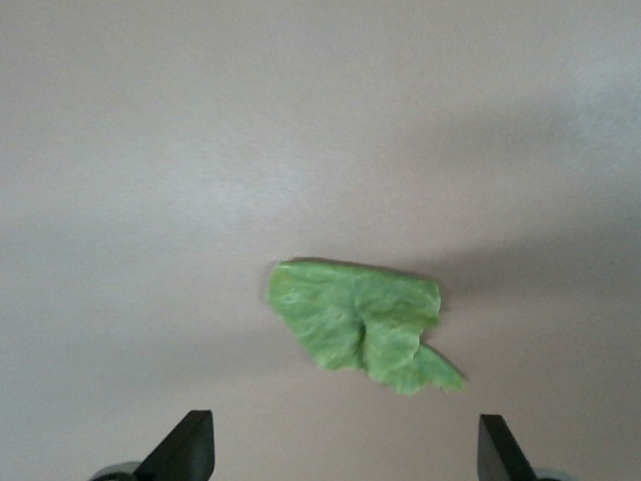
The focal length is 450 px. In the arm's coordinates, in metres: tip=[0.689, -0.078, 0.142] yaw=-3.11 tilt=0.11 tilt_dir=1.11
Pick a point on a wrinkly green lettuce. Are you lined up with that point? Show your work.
Wrinkly green lettuce: pixel (360, 325)
Where the gripper would land: (370, 323)
Error right in the picture ≈ -0.007 m
Error up in the picture ≈ -0.005 m
Picture right, in the arm's axes = (cos(yaw), sin(yaw)) = (cos(-3.11), sin(-3.11)) = (-1.000, -0.032)
Picture up, in the arm's axes = (-sin(yaw), cos(yaw)) = (0.032, -1.000)
Move = error right × picture right + error up × picture up = -0.007 × (-1.000, -0.032) + (-0.005) × (0.032, -1.000) = (0.007, 0.005) m
New position = tip + move = (0.689, -0.078) + (0.007, 0.005) = (0.696, -0.073) m
Length of the move = √(0.007² + 0.005²) = 0.009 m
Lined up (within 0.02 m)? 0.009 < 0.02, so yes
